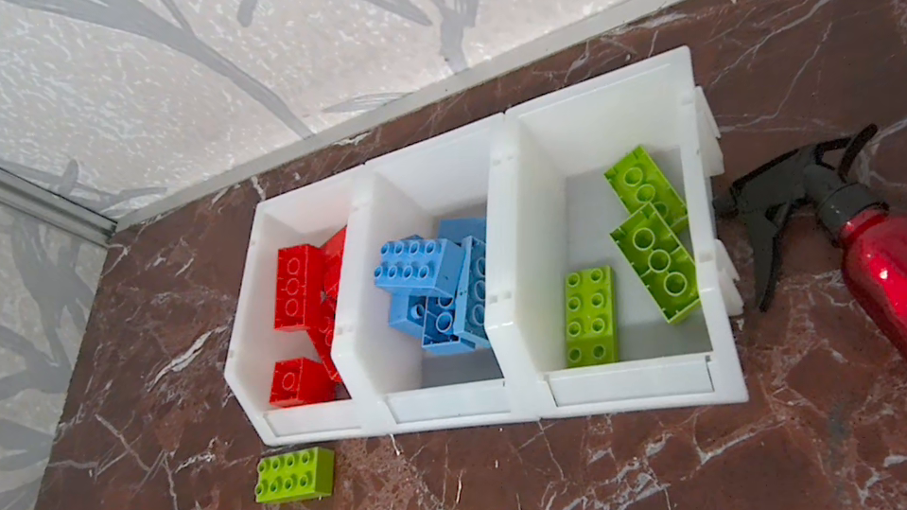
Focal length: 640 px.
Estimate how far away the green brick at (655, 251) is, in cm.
37.7
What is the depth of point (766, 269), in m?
0.361
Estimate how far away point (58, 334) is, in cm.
83.7
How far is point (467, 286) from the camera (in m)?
0.412
